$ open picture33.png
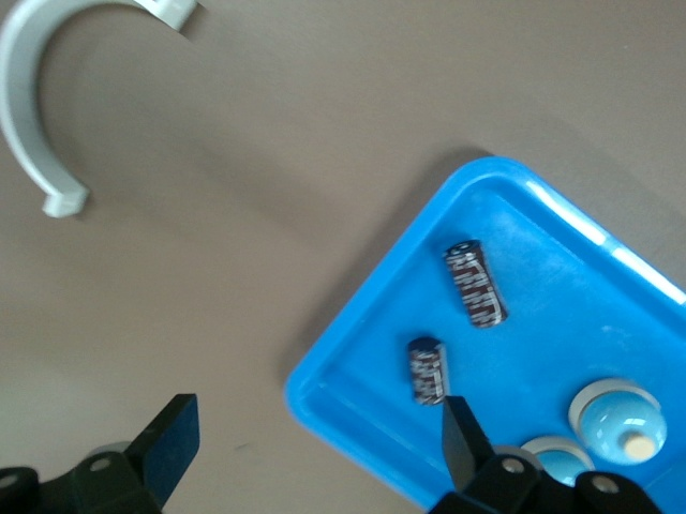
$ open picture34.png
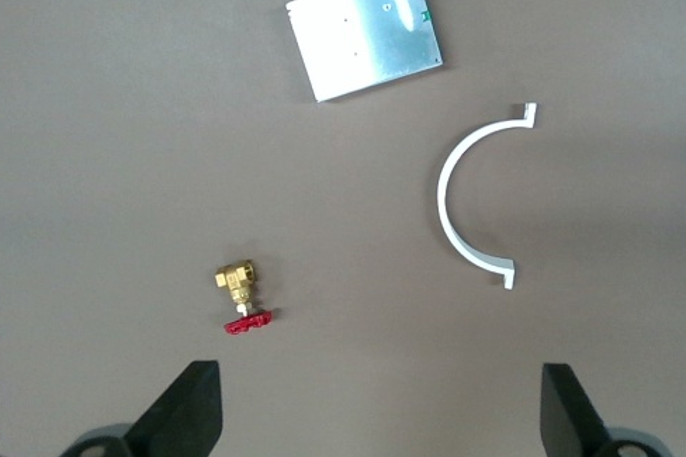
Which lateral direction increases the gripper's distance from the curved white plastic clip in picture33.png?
right
